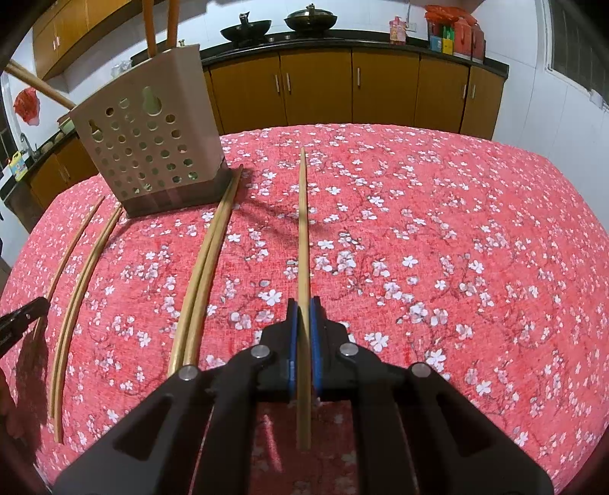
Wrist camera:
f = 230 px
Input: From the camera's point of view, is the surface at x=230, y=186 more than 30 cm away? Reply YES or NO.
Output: NO
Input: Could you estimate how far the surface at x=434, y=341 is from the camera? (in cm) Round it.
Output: The surface at x=434, y=341 sits 11 cm from the camera.
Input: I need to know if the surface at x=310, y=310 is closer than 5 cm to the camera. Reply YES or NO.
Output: NO
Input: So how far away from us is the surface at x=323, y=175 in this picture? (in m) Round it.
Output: The distance from the camera to the surface at x=323, y=175 is 0.22 m.
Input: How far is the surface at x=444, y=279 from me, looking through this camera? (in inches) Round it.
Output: The surface at x=444, y=279 sits 5 in from the camera.
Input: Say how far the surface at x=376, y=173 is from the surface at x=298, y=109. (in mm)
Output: Straight-line distance, the surface at x=376, y=173 to the surface at x=298, y=109: 1172 mm.
